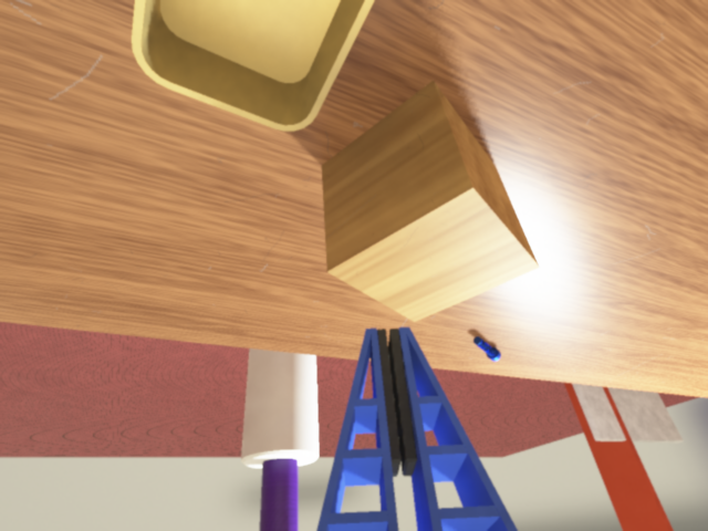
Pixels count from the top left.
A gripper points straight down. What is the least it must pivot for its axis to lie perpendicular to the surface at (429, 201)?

~90°

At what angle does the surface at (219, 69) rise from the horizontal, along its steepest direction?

~90°

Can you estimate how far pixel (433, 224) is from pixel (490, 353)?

~20.8 cm

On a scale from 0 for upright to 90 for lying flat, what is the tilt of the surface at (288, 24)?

~90°

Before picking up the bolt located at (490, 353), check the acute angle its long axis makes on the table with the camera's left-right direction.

~54°

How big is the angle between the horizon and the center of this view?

~36°

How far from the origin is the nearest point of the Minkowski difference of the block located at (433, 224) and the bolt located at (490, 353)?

~13.3 cm

